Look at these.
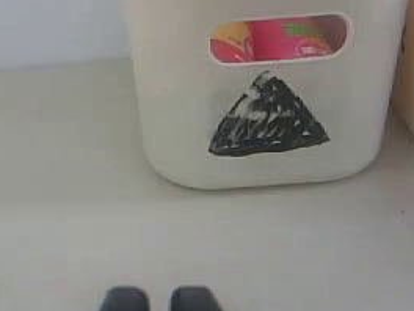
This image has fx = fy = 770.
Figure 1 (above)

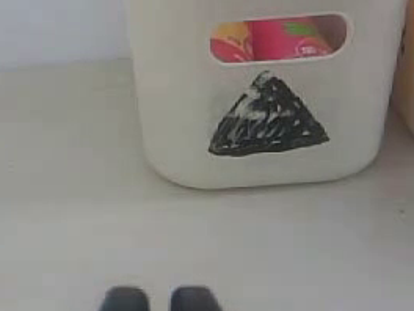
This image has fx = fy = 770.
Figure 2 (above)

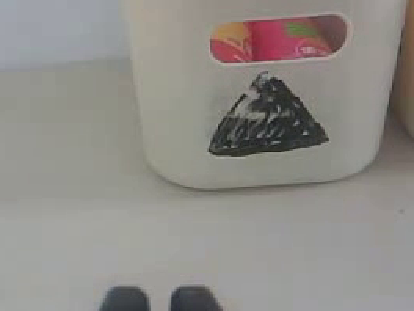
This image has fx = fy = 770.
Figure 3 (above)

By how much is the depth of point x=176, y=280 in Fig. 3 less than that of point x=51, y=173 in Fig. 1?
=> 100 millimetres
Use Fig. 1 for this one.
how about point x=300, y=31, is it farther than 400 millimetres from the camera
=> Yes
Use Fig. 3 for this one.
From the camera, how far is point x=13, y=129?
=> Approx. 594 millimetres
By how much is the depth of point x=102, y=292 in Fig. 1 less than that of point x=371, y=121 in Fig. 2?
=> 69 millimetres
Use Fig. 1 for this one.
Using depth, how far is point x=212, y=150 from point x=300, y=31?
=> Approx. 112 millimetres
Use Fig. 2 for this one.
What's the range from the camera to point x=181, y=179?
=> Approx. 503 millimetres
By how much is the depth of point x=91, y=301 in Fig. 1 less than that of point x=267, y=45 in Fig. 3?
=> 98 millimetres
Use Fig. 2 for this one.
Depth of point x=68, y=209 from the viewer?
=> Approx. 496 millimetres
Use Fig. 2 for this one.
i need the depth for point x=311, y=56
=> Approx. 468 millimetres
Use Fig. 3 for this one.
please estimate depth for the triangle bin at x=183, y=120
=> Approx. 475 millimetres
